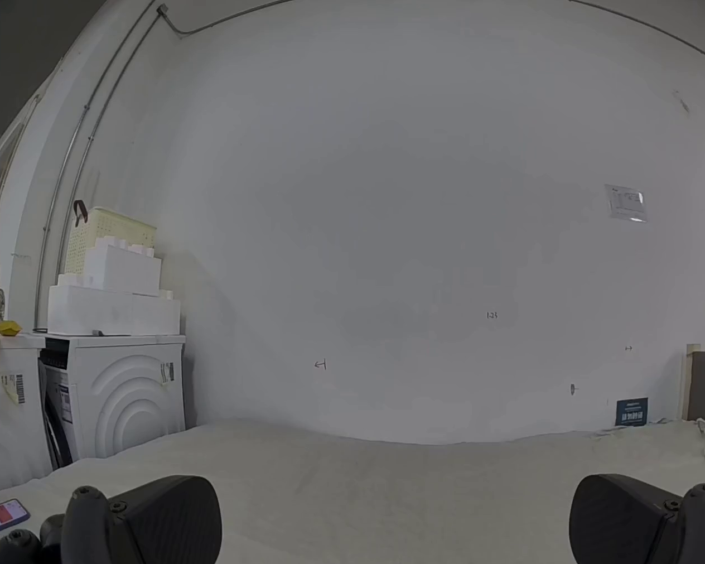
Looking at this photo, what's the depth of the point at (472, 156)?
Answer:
117.8 centimeters
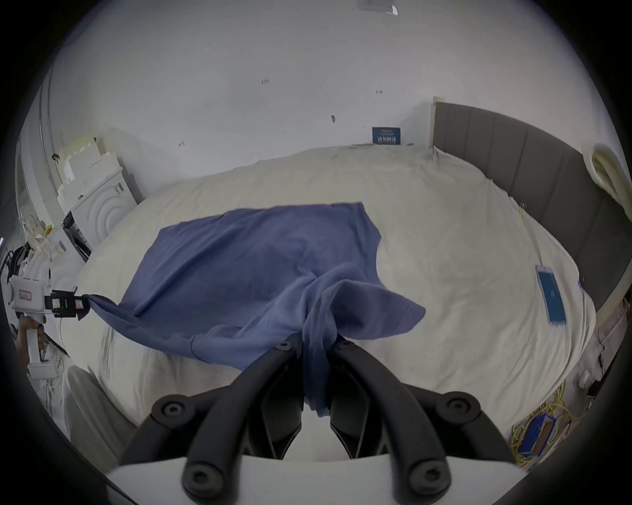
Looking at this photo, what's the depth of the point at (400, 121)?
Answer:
84.6 centimeters
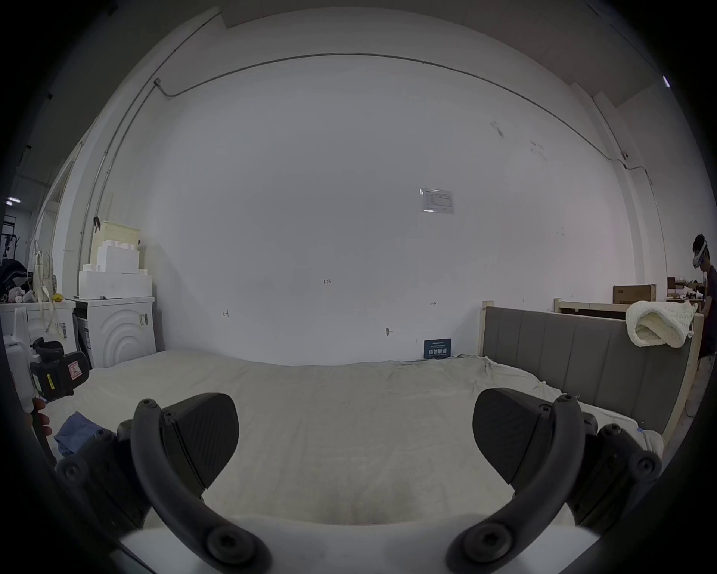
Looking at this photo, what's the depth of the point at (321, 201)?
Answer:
115.9 centimeters
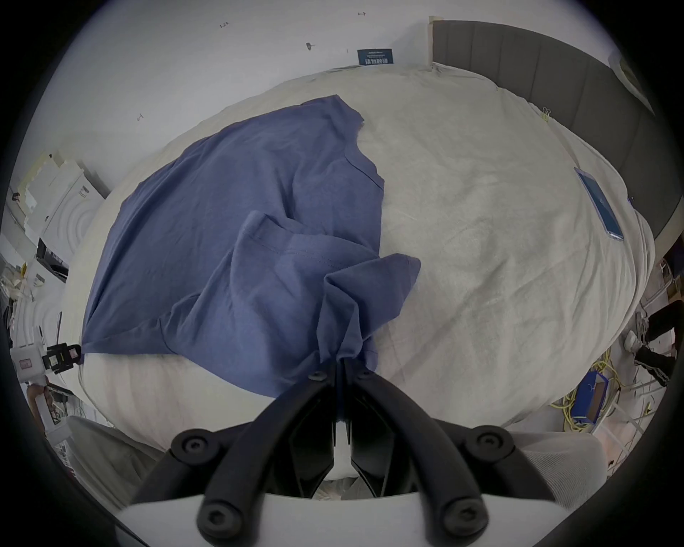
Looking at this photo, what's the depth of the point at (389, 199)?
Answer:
16.7 centimeters
